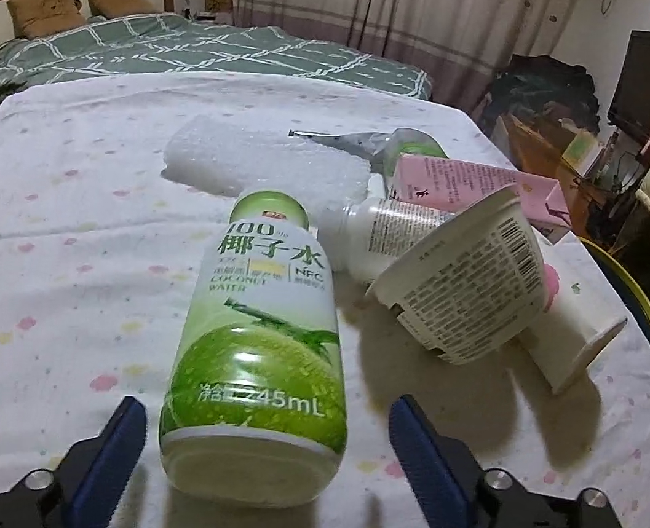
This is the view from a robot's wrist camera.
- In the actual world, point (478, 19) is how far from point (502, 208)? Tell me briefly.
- Close to 315.0 centimeters.
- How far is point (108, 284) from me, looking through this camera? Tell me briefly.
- 16.9 centimeters.
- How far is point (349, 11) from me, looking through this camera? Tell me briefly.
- Looks like 264.5 centimeters.
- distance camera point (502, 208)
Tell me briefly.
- Approximately 14.6 centimeters.
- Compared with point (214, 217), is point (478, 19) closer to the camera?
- No
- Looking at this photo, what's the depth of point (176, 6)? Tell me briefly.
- 250.9 centimeters, roughly.
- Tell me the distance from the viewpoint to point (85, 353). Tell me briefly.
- Around 13.7 centimeters.
